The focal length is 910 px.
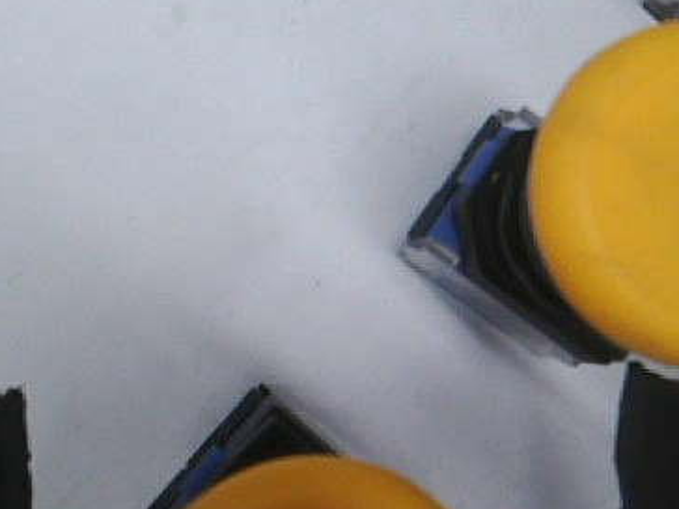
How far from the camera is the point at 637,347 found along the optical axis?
101 mm

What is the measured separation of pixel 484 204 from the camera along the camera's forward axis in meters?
0.138

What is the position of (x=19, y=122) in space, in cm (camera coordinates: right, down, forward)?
(-5.8, -2.4, 16.4)

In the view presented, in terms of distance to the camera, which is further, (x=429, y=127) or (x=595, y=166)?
(x=429, y=127)

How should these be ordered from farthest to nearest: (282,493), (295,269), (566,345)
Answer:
(295,269) → (566,345) → (282,493)

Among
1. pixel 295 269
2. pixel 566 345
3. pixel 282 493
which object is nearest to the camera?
pixel 282 493

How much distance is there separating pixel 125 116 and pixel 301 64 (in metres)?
0.034

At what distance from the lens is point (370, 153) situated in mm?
171

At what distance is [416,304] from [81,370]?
62mm

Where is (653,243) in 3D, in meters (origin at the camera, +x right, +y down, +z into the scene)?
(0.033, -0.001, 0.099)

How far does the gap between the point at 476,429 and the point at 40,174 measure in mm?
92

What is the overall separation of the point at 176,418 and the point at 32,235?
0.136 ft

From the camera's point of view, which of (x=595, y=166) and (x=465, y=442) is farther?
(x=465, y=442)

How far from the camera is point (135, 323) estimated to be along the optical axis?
164mm

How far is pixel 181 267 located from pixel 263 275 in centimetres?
1.5

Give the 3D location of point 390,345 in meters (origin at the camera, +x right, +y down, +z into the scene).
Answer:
(0.009, 0.017, 0.169)

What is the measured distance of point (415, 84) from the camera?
173 mm

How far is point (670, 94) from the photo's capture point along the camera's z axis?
100mm

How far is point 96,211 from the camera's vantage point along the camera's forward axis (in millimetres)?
164

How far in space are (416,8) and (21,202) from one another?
8.2 cm

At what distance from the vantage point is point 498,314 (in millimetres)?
156

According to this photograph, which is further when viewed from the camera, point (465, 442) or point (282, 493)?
point (465, 442)

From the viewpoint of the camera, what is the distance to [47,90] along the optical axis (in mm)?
165
